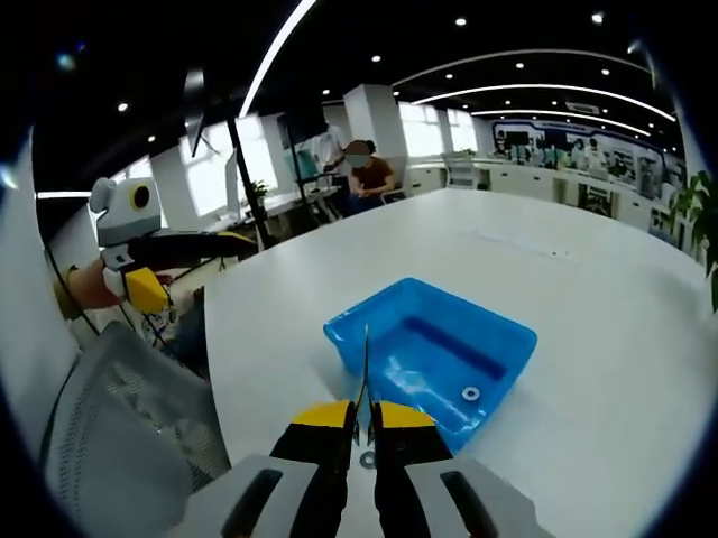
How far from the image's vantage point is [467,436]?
109 mm

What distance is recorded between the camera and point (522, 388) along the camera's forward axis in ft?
0.559

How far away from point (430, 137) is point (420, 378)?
6.134 m

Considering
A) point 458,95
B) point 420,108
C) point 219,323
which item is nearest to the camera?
point 219,323

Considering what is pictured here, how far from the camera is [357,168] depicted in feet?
6.853

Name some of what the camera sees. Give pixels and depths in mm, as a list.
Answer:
- seated person (376, 183): 2096 mm

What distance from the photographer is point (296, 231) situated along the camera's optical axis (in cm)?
279.8

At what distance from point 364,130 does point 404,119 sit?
1577mm

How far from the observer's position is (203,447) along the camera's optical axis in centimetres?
16.3

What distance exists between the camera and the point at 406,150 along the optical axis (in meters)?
3.877

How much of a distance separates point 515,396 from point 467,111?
7593 mm

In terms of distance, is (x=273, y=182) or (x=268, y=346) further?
(x=273, y=182)

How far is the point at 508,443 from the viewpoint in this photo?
131 millimetres

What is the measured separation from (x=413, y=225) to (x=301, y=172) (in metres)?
1.527

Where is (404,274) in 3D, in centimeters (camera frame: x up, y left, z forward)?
(2.2, -7.1, 39.9)

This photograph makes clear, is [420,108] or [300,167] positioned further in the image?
[420,108]

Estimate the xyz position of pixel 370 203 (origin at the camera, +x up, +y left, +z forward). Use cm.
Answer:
(76.7, -7.7, 208.6)

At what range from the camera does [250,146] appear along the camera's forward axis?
133.85 inches
